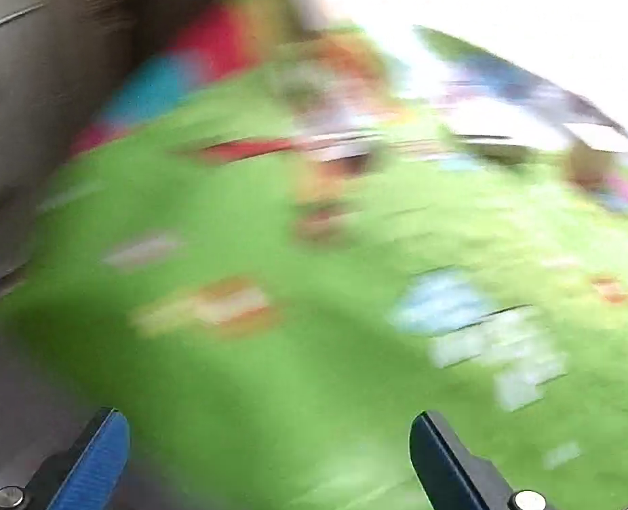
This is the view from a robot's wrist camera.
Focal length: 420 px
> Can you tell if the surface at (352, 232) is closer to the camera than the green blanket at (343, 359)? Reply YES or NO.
NO
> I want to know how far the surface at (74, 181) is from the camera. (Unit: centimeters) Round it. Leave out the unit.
20
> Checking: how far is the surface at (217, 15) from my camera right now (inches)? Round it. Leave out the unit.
11
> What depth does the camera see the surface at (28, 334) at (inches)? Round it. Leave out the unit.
6
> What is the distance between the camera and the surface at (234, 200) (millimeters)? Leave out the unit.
234
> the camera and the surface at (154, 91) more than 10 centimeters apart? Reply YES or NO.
YES
